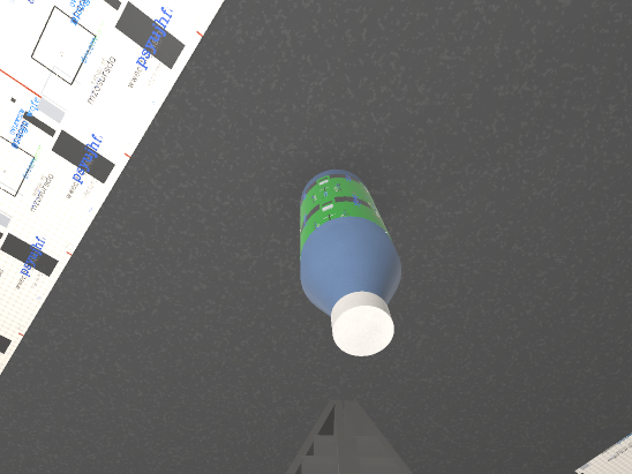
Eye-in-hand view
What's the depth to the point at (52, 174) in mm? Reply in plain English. Around 1159mm.
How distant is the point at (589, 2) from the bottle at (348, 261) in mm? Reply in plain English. My estimate is 279mm.
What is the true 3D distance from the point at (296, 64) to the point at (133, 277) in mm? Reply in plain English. They're about 246mm apart.
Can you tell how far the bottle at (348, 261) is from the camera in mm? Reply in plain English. Looks like 232mm.
